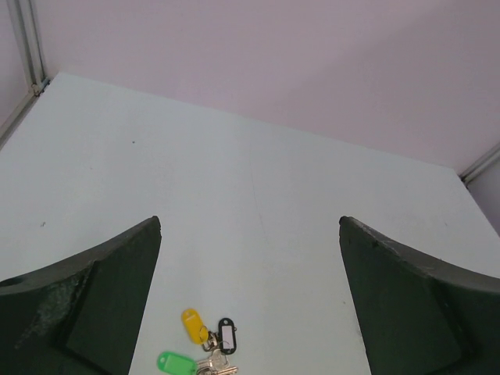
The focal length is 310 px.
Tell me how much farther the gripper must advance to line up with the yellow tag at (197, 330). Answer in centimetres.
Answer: About 3.0 centimetres.
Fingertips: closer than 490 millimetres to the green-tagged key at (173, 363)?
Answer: Yes.
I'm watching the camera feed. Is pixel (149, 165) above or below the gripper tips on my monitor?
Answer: Above.
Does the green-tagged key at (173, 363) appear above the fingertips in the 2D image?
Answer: No.
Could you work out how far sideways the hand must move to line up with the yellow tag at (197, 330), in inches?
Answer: 2.8 inches to the left.
